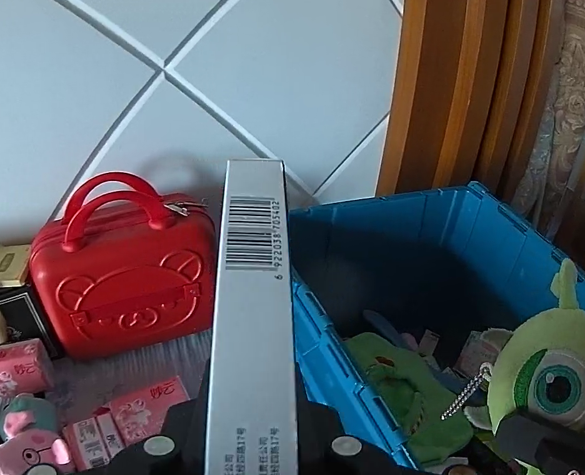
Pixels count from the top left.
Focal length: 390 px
1. how far the surface at (506, 45) from the surface at (357, 63)
In centimetres, please.
35.1
2. how far the surface at (265, 8) from the surface at (480, 233)
In centimetres, please.
51.6
3. how far the surface at (20, 30) from the surface at (236, 196)
In centimetres, please.
55.6
